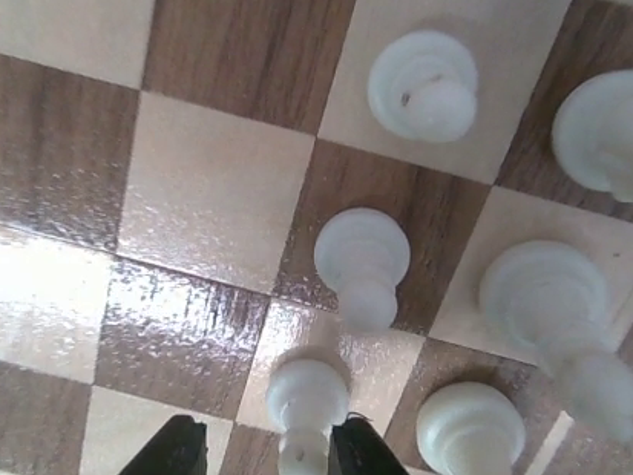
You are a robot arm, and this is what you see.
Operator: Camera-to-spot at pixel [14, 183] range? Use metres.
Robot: 0.102
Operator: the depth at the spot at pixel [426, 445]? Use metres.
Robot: 0.115
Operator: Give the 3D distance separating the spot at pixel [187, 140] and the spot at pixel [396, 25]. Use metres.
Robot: 0.037
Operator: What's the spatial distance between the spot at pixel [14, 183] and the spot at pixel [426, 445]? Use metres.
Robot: 0.089
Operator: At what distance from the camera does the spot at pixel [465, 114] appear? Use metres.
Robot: 0.073
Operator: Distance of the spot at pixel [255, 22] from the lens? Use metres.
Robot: 0.091
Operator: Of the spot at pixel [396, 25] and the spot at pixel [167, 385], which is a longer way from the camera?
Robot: spot at pixel [167, 385]
